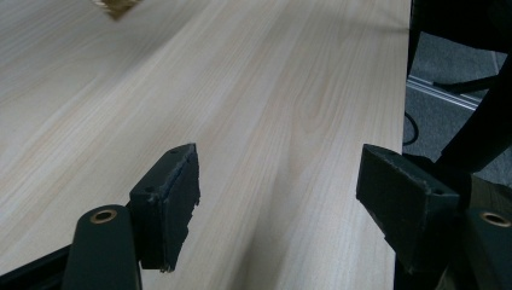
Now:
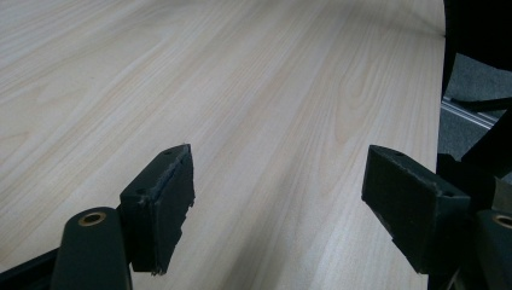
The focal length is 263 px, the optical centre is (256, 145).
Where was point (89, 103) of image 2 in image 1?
[9, 162]
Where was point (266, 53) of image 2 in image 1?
[214, 78]
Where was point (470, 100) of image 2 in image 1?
[452, 83]
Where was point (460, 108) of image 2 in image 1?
[442, 91]
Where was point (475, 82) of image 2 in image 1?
[455, 64]
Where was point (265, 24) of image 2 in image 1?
[213, 44]
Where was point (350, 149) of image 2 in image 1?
[306, 180]
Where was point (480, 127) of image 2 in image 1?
[464, 109]
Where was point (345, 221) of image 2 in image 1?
[301, 269]
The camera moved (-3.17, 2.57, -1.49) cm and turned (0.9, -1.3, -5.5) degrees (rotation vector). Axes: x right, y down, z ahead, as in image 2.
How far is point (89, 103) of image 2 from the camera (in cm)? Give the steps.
Match in image 1: (9, 162)
Lens distortion: small
Without the rotation = (9, 162) rotated by (-0.9, 1.3, 5.5) degrees = (19, 143)
Parallax in x = 19 − 89 = -70 px
Pixels from centre = 19 − 256 = -237 px
Depth = (focal length × move right − pixels from centre × move ahead) / parallax = (263 × (-3.17) − (-237) × (-1.49)) / (-70) = (-833.71 − 353.13) / (-70) = -1186.84 / (-70) = 17.0 cm
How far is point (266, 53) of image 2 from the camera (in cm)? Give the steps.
Match in image 1: (214, 78)
Lens distortion: small
Without the rotation = (214, 78) rotated by (-0.9, 1.3, 5.5) degrees = (227, 79)
Parallax in x = 227 − 266 = -39 px
Pixels from centre = 227 − 256 = -29 px
Depth = (focal length × move right − pixels from centre × move ahead) / parallax = (263 × (-3.17) − (-29) × (-1.49)) / (-39) = (-833.71 − 43.21) / (-39) = -876.92 / (-39) = 22.5 cm
